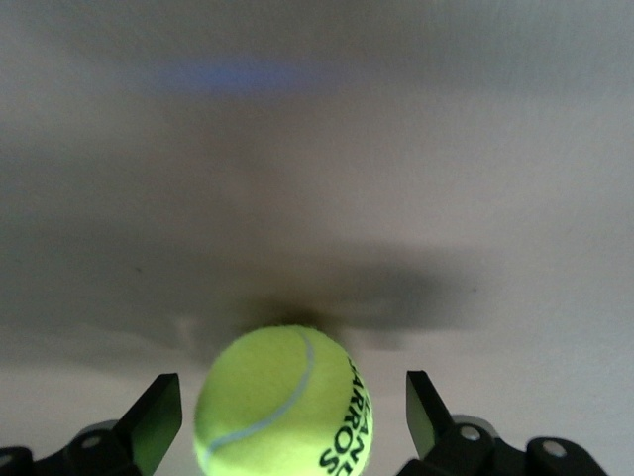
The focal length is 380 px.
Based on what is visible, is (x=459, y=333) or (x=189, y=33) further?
(x=459, y=333)

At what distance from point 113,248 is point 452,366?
0.152 metres

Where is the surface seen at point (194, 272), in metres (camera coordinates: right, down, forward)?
(-0.047, 0.012, 0.143)

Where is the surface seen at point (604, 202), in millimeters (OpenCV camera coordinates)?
(92, -12, 122)

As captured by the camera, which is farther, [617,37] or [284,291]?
[284,291]

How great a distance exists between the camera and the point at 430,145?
111 mm

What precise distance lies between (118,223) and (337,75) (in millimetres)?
88

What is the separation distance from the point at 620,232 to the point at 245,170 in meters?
0.127

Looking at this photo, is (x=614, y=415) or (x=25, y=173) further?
(x=614, y=415)

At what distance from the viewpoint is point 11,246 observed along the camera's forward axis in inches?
5.39

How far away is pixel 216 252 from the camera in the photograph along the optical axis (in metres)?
0.137

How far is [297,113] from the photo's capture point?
0.348 ft

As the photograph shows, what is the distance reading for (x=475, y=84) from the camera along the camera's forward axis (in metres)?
0.101

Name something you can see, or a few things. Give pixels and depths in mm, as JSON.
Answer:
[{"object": "ball", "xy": [282, 402], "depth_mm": 120}]

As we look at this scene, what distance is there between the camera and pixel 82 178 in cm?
12.0

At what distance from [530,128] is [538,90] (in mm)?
10

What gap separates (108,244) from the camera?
5.35 inches

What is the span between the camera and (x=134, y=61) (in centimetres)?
9.8
